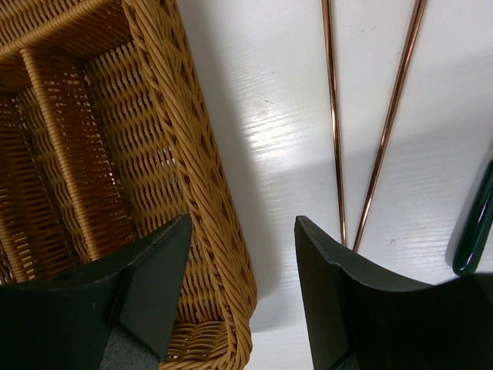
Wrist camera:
Operator: Judged from the camera's view, is the sentence 'the green handle is not on the gripper's right' true or false?
Robot: false
Operator: If this photo were flipped left-to-right, on which side would the green handle appear, left or right?
Robot: left
